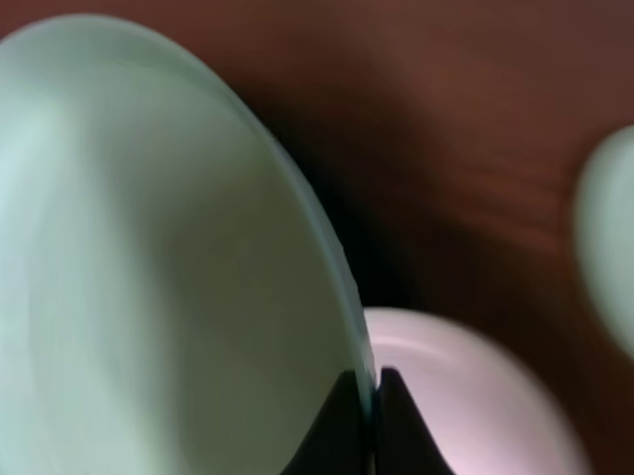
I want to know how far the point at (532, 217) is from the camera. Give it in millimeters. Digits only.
304

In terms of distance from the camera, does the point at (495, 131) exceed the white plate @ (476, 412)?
yes

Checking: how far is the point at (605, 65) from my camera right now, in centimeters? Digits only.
36.0

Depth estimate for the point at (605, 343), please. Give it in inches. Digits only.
11.6

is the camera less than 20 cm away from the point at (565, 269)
no

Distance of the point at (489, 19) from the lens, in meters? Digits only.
0.337

